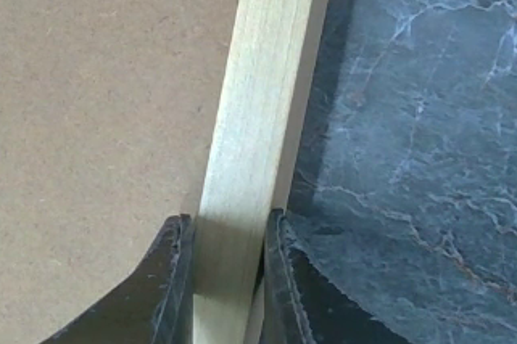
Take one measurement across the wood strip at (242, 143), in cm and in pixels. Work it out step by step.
Actual span ≈ 1.7 cm
Opposite edges: (214, 138), (293, 153)
Span in the image = √((293 − 214)² + (153 − 138)²) = 80 px
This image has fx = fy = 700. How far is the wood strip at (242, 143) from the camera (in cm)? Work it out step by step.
Distance = focal length × actual span / span in the image = 700 × 1.7 / 80 = 14.9 cm
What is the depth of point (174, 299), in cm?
9.7
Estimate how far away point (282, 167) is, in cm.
14.8
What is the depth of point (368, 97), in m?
0.149
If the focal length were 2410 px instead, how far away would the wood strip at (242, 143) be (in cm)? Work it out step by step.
Distance = focal length × actual span / span in the image = 2410 × 1.7 / 80 = 51.2 cm
